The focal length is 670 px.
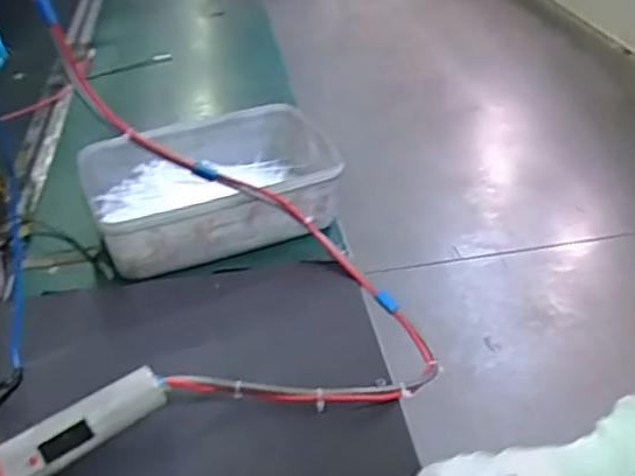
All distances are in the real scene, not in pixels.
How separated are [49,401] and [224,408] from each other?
131mm

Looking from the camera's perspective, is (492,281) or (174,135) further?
(492,281)

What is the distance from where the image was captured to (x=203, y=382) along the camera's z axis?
0.451 m

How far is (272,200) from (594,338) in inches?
44.87

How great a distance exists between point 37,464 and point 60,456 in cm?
1.3

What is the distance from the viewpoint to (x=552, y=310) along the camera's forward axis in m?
1.528

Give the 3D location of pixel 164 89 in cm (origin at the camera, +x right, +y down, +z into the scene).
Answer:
(-24.7, -23.9, 106.2)

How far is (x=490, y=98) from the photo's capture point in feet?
8.173

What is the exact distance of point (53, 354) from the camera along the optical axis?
0.506 m

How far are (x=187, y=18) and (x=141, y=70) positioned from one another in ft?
0.686

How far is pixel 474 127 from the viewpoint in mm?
2403

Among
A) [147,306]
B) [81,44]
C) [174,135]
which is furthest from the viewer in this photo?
[81,44]

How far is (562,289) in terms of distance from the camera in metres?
1.591

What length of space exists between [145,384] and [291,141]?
334mm

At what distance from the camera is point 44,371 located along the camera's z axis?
493 mm

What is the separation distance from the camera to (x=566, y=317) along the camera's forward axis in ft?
4.963

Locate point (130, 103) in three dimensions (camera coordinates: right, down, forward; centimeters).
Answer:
(-29.9, -21.5, 105.2)

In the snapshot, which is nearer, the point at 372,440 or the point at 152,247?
the point at 372,440

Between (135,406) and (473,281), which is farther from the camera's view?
(473,281)

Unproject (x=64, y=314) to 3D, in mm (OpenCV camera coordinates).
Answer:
(-206, 62, 535)

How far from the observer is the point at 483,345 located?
1455 mm

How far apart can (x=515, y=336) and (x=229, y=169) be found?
38.71 inches

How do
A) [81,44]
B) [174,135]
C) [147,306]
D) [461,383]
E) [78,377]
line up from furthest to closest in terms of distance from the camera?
[461,383]
[81,44]
[174,135]
[147,306]
[78,377]
